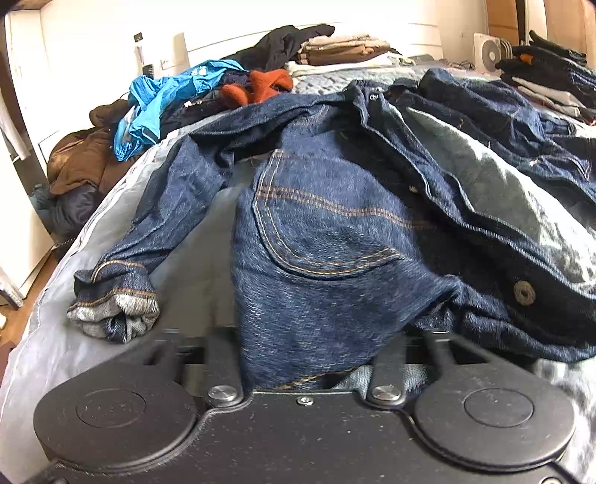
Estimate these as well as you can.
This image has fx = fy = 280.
3D dist the point at [421, 28] to the point at [495, 116] (inches): 67.8
lens-to-point at [421, 28] distance (inches): 53.0
the point at [283, 396]-the point at [133, 73] closer to camera: point at [283, 396]
the point at [495, 116] depth from viewpoint (inches): 12.4
greater camera distance (the point at [91, 336], the point at [129, 133]): point at [129, 133]
